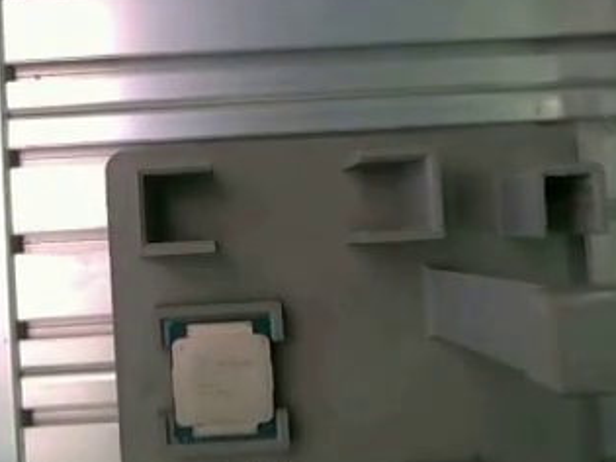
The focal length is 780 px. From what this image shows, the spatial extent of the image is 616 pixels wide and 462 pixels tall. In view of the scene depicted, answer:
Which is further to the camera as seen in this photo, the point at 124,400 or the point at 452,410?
the point at 452,410

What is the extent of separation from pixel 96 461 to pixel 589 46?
302mm

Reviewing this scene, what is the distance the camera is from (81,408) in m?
0.350

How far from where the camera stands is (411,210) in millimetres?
352

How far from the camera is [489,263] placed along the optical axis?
14.61 inches

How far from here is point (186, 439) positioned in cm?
33.8

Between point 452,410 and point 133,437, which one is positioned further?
point 452,410

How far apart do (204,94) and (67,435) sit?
0.169 metres

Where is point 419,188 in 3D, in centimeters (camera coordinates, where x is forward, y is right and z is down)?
(33.6, 4.6, -1.8)

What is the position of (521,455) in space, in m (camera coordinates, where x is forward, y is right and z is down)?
(0.373, 0.096, 0.102)

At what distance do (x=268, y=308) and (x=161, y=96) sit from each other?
0.358 ft

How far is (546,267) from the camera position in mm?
376

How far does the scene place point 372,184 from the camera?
362 millimetres

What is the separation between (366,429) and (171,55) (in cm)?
19.4

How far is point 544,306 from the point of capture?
23.1 centimetres

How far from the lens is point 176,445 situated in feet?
1.107

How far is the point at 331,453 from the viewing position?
14.18 inches

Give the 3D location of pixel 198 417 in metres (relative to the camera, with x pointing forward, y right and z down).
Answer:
(0.336, -0.048, 0.081)

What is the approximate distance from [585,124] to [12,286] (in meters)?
0.279

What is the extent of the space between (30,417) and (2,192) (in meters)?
0.105
